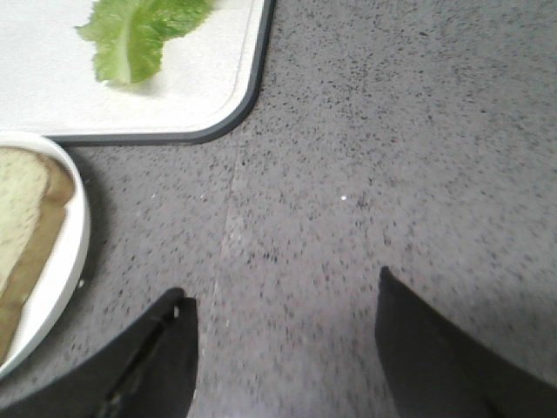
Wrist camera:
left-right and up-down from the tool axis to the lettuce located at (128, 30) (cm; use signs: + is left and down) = [+11.7, -7.5]
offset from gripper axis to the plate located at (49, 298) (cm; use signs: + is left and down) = [+14.1, +7.7]
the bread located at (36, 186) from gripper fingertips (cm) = 23.5
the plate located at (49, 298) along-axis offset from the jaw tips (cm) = 12.5
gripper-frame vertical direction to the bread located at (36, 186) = down
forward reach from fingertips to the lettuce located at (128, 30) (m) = 0.253
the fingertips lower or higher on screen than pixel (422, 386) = higher
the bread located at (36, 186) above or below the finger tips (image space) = above
